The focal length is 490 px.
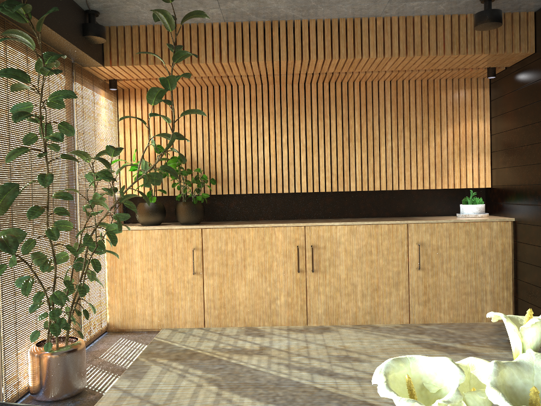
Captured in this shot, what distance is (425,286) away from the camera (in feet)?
18.9

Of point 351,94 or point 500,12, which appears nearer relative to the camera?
point 500,12

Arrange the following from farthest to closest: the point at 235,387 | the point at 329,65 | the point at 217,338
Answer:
the point at 329,65 > the point at 217,338 > the point at 235,387

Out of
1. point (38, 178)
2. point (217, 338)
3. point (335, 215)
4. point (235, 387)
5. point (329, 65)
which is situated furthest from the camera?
point (335, 215)

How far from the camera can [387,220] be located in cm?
585

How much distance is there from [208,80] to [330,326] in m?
4.26

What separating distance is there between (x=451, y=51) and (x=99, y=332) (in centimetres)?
502

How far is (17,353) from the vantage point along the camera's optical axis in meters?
3.89

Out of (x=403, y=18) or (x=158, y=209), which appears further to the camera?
(x=158, y=209)

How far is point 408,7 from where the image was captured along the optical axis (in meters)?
4.96

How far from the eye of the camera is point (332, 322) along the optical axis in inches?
229

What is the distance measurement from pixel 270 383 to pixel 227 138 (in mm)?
4869

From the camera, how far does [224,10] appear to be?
4.91 m

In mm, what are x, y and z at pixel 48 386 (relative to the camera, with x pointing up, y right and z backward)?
(-1458, -1760, -3850)

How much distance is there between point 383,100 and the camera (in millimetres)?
6340

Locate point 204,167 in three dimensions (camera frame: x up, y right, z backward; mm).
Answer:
(481, -903, -6612)

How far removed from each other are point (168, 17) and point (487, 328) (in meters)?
3.02

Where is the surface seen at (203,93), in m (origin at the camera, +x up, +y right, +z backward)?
(1.44, -0.89, -6.39)

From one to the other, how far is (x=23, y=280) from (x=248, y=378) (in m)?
2.66

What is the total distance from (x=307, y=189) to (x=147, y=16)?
2.93 metres

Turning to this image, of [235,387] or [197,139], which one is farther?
[197,139]

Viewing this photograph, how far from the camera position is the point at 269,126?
259 inches

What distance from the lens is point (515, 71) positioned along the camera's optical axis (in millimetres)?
5615
